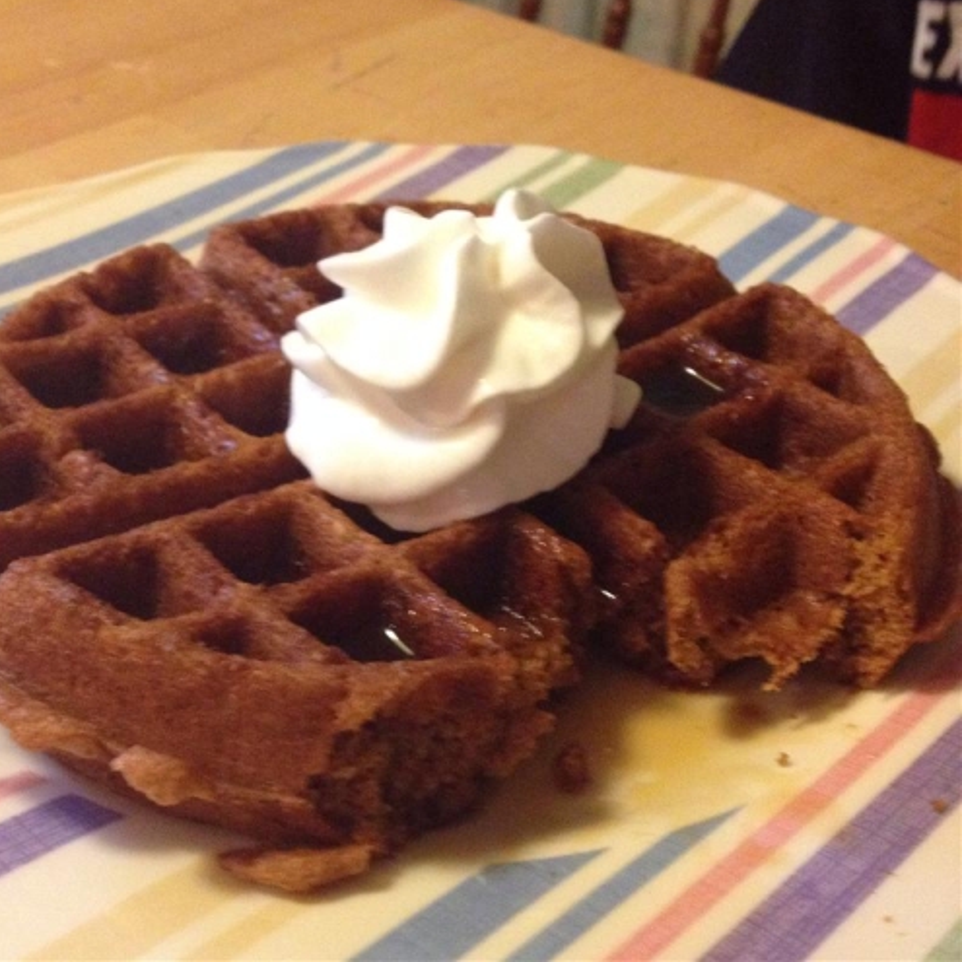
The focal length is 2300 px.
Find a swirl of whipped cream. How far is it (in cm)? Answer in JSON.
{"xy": [457, 362], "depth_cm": 38.0}
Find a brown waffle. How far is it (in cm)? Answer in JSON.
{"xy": [339, 617], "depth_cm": 37.3}
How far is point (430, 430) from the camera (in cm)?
38.2
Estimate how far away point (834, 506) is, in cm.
38.8
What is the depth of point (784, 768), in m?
0.372
